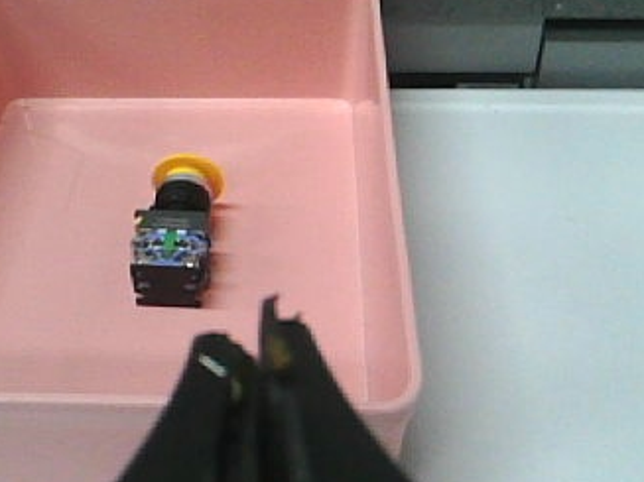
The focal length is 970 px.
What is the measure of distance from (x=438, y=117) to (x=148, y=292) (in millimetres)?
225

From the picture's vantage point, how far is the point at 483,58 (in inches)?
24.19

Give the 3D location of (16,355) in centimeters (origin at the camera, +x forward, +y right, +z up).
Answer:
(44.6, -14.1, -5.3)

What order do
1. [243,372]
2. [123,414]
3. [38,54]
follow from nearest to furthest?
1. [243,372]
2. [123,414]
3. [38,54]

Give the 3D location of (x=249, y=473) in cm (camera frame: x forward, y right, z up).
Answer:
(9.4, -0.7, -2.2)

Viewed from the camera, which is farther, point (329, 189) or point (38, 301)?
point (329, 189)

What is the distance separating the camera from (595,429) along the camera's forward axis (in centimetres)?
43.5

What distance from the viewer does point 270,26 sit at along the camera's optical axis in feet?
1.837

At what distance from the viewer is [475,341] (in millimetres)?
468

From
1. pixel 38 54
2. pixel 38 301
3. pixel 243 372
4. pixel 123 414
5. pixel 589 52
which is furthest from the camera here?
pixel 589 52

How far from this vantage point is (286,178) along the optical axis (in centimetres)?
54.5

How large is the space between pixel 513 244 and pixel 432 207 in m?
0.048

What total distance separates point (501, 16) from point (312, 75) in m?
0.117

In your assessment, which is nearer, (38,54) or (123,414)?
(123,414)

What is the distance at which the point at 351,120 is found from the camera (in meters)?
0.583

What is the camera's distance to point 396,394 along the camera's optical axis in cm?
34.3

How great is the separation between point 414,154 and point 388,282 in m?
0.201

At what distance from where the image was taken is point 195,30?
0.560 meters

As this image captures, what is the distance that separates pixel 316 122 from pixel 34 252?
0.608 ft

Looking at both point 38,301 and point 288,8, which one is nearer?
point 38,301

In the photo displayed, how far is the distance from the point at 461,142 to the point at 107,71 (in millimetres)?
219

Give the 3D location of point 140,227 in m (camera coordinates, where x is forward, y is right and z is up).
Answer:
(0.470, -0.088, 0.006)

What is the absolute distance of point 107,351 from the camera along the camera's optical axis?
0.451 metres
